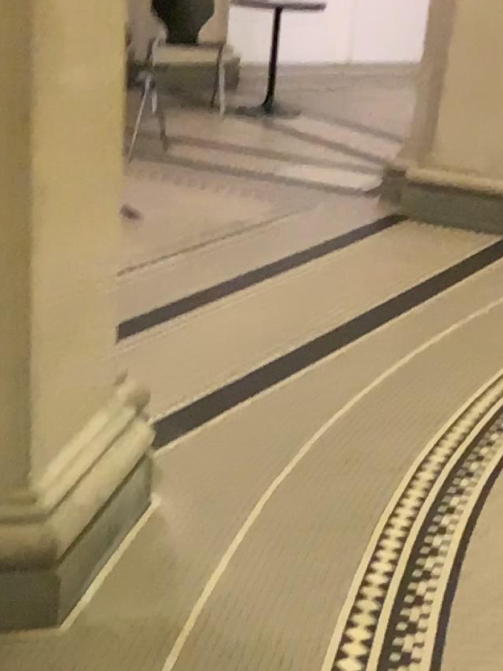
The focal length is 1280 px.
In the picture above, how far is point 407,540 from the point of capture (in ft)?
9.98

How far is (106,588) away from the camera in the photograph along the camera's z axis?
270cm

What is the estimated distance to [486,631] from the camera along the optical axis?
2.66m

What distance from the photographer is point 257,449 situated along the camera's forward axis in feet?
11.5

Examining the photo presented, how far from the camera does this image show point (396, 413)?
384 centimetres

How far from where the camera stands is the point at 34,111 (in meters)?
2.43

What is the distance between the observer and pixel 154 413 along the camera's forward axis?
367cm

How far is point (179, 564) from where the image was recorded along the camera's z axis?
9.27ft

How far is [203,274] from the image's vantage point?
5.02 metres
